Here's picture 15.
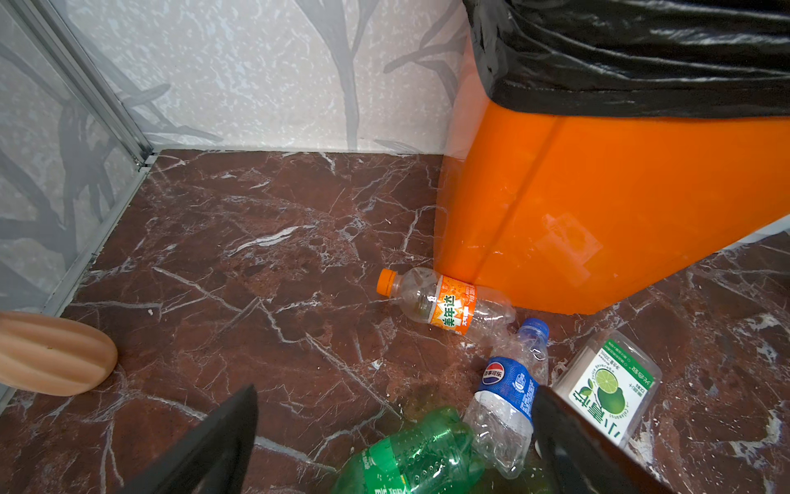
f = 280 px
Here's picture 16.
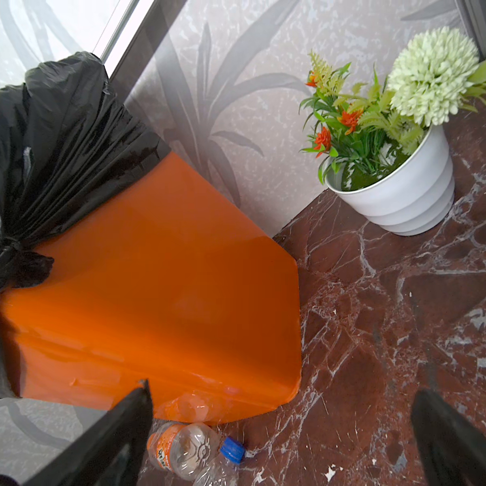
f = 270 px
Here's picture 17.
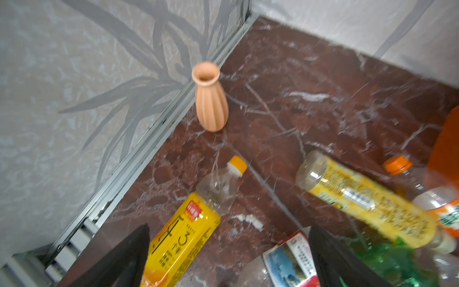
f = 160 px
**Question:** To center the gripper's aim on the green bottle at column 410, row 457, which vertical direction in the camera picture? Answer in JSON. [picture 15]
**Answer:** {"answer": "down"}

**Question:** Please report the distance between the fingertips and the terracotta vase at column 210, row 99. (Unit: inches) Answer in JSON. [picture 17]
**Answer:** {"answer_in": 7.6}

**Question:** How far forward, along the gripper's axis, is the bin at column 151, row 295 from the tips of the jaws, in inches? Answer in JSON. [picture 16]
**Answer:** {"answer_in": 5.5}

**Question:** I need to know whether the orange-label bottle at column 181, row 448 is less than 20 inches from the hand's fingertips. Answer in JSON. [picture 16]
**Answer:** {"answer": true}

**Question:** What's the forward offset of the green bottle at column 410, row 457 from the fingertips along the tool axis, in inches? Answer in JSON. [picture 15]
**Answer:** {"answer_in": 2.8}

